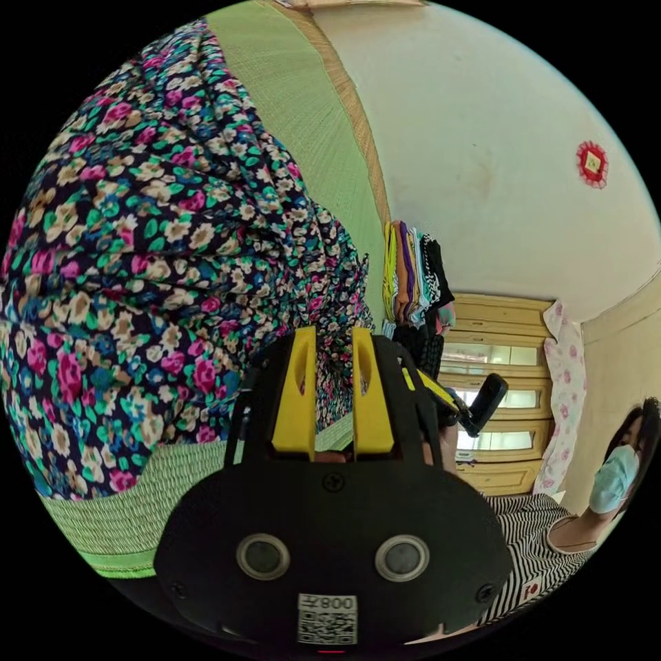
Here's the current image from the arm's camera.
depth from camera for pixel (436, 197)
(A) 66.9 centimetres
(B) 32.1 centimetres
(A)
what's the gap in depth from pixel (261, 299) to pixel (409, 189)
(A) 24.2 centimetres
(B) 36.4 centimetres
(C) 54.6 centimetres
(C)
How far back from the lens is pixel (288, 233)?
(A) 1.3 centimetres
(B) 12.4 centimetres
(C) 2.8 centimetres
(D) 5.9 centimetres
(B)
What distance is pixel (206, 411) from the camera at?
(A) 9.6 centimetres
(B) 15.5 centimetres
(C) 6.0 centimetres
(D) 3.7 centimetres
(A)
